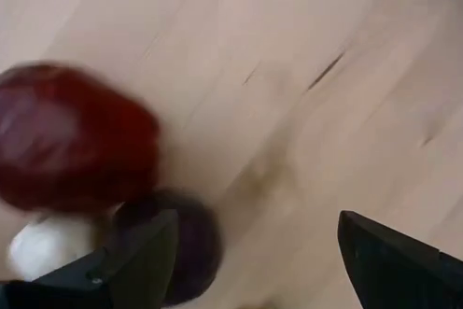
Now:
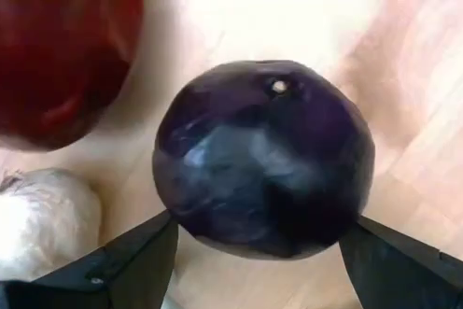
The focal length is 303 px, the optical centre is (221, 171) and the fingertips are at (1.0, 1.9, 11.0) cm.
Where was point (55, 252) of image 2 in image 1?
[73, 256]
